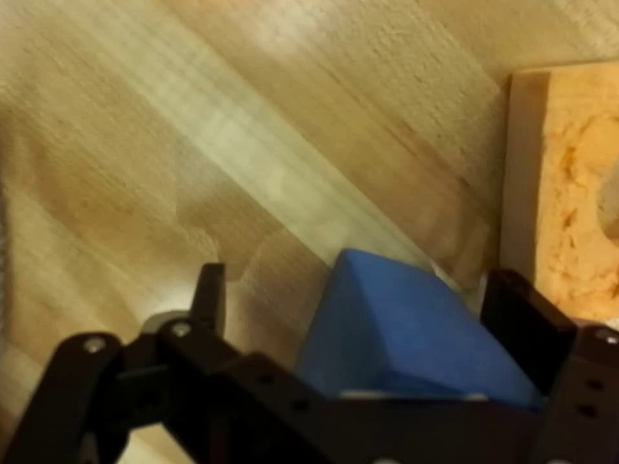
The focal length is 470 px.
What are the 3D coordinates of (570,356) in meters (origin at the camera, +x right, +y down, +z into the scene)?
(0.056, 0.027, 0.107)

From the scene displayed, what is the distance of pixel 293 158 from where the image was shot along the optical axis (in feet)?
0.512

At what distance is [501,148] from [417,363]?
0.083 m

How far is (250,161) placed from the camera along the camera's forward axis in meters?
0.156

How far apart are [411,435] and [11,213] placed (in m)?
0.145

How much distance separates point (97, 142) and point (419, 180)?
0.107 m

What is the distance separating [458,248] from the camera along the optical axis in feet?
0.549

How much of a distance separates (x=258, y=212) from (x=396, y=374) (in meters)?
0.076

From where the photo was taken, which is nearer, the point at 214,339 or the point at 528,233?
the point at 214,339

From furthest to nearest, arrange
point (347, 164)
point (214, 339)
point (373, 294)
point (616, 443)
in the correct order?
point (347, 164) > point (373, 294) > point (214, 339) > point (616, 443)

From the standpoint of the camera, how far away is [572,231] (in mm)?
142

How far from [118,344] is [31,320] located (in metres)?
0.088

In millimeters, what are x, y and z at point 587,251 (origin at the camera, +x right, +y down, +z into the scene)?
(80, 6, 144)

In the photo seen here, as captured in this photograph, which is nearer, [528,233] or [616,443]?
[616,443]

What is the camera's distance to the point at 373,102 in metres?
0.153

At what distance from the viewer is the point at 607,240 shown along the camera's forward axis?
14.4cm

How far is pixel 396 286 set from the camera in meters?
0.146

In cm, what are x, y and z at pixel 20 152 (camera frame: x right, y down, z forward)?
(-9.6, -2.7, 15.0)

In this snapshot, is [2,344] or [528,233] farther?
[2,344]

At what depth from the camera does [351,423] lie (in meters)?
0.078

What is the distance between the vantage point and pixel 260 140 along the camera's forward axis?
0.154 m

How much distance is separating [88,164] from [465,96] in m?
0.124

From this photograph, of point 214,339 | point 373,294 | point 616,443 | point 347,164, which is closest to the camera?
point 616,443
